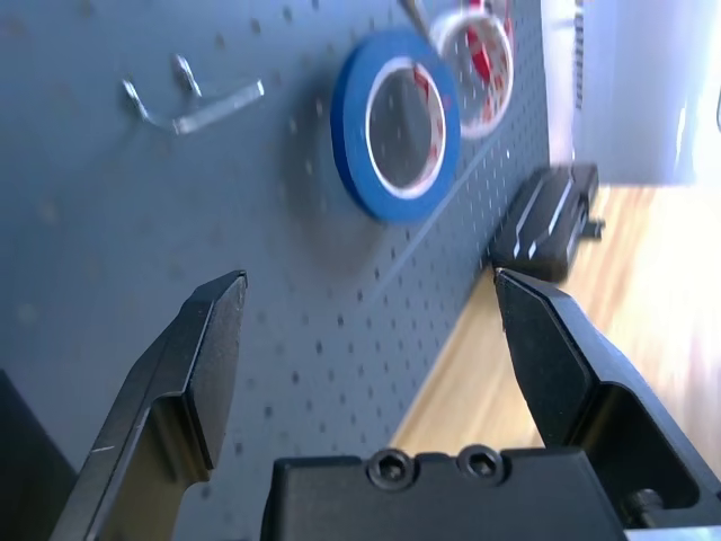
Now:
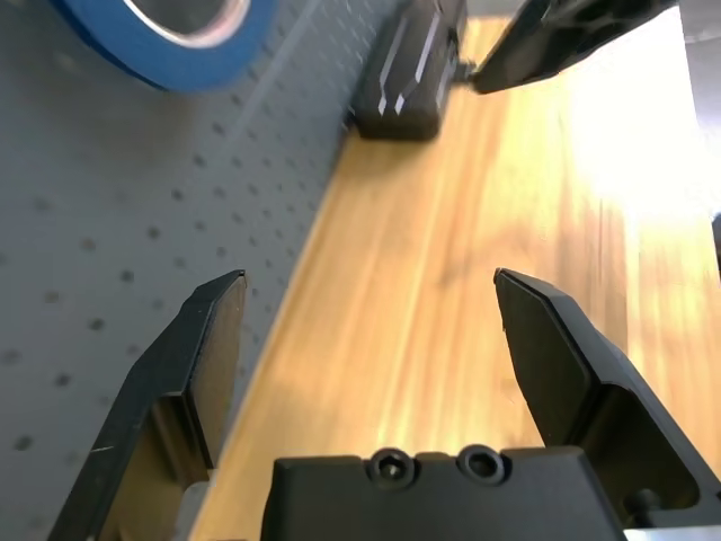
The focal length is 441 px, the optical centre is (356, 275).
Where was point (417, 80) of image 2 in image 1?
[549, 232]
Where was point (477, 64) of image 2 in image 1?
[606, 223]
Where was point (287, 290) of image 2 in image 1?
[417, 394]
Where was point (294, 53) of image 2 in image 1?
[451, 204]
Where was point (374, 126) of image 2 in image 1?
[507, 266]
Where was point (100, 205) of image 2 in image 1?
[318, 293]
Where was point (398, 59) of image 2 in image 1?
[532, 213]
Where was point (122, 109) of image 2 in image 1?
[343, 233]
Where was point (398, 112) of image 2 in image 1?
[530, 256]
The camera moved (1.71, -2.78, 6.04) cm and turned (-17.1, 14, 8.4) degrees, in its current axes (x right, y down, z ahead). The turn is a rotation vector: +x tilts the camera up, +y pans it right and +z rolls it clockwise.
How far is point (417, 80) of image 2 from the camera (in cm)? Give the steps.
Same point in image 1: (549, 232)
Lens distortion: small
Corrected for the turn = (549, 232) rotated by (17.1, -14, -8.4) degrees = (423, 78)
Parallax in x = 423 - 417 = 6 px, too small to triangulate
Depth by eye ≈ 41.5 cm
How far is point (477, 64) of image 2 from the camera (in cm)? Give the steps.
Same point in image 1: (606, 223)
Lens distortion: small
Corrected for the turn = (606, 223) rotated by (17.1, -14, -8.4) degrees = (475, 64)
Parallax in x = 475 - 477 = -2 px, too small to triangulate
Depth by eye ≈ 48.0 cm
